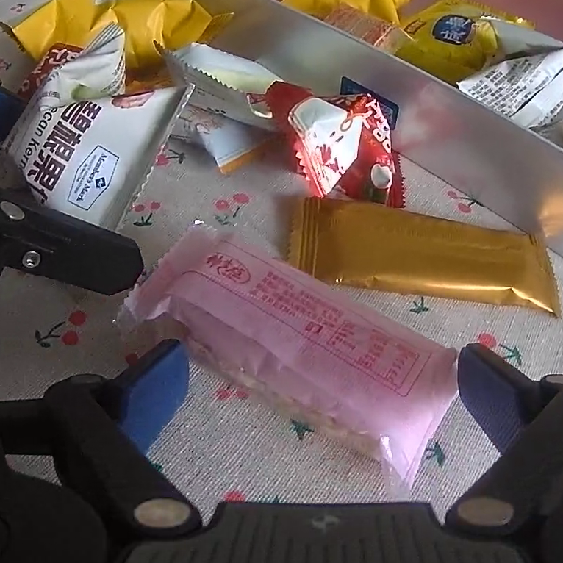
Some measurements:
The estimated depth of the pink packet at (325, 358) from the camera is 14 centimetres.
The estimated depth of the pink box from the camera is 22 centimetres.
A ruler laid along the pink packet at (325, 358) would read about 9 centimetres.
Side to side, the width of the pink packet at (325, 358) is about 4 centimetres.
